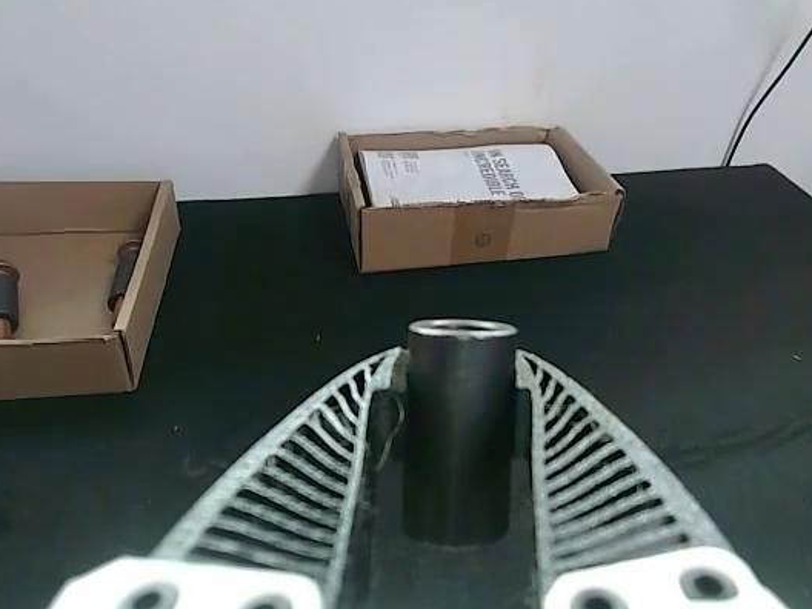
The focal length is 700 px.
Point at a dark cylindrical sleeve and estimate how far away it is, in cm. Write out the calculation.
Pixel: (459, 432)
Edge pixels: (405, 429), (514, 435)
Apparent size = √((514 − 405)² + (435 − 429)²) = 109 px
True size ≈ 2.0 cm
Distance = focal length × true size / apparent size = 700 × 2.0 / 109 = 12.8 cm
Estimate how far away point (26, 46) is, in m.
0.442
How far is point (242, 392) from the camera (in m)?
0.388
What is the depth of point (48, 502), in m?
0.327
